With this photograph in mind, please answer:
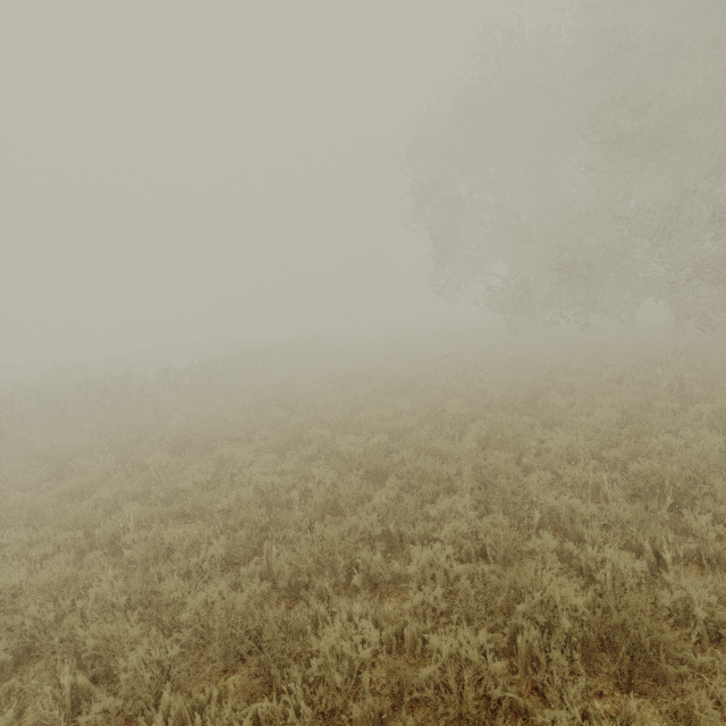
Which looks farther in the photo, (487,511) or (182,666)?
(487,511)

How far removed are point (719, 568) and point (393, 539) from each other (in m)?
3.83

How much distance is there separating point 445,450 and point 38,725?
6.22 meters

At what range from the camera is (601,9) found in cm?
1578

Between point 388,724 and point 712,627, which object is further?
point 712,627

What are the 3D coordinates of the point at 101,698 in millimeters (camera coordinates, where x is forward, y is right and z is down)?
(3055, -2200, 2821)

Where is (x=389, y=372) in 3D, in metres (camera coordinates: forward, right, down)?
(16.25, 1.19, 0.43)

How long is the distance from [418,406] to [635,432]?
209 inches

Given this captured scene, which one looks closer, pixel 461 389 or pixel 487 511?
pixel 487 511

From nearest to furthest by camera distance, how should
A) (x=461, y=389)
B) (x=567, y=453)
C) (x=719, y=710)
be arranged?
(x=719, y=710) < (x=567, y=453) < (x=461, y=389)

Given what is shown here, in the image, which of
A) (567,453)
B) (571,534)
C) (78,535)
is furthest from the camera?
(567,453)

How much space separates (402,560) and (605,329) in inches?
934

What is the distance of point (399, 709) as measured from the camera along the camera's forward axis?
312 centimetres

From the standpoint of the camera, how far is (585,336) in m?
21.8

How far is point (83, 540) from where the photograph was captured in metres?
5.89

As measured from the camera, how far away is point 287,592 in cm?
455

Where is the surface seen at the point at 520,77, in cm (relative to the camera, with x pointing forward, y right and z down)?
(2053, 889, -1614)

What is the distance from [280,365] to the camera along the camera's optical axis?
76.0 ft

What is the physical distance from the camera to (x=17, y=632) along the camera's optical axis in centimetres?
407

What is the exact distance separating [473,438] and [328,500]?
3.69 metres

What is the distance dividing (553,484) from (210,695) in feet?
17.1

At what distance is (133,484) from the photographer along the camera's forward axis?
22.9ft

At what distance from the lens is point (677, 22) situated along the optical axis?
1434 cm
